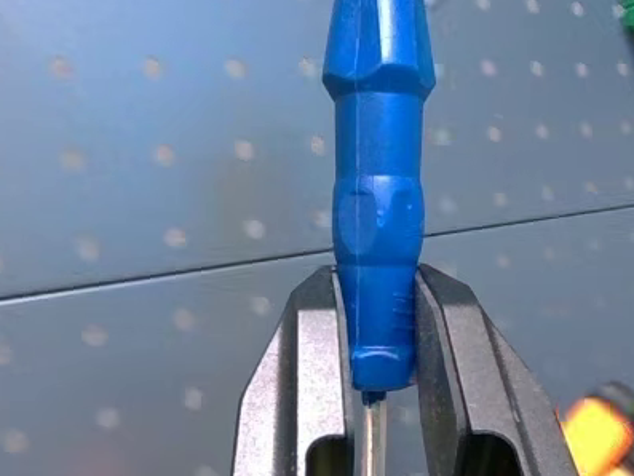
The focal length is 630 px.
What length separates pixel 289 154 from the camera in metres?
0.183

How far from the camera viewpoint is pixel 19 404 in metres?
0.158

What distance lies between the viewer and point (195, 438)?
0.574 ft

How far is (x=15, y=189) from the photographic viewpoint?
0.516 ft

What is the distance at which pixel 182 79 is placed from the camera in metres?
0.171

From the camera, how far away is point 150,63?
0.168 meters

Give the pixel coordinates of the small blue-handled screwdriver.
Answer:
(377,139)

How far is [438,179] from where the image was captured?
0.205 meters

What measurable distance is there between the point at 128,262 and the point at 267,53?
0.069 metres

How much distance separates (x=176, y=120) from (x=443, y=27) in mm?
93

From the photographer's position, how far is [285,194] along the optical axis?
18.3 centimetres

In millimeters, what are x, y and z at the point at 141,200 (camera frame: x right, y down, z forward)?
(-46, -10, 168)

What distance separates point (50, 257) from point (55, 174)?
2.1cm

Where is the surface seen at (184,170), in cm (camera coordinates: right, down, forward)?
(-3.5, -1.8, 17.2)

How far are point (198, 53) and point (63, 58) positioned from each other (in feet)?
0.110
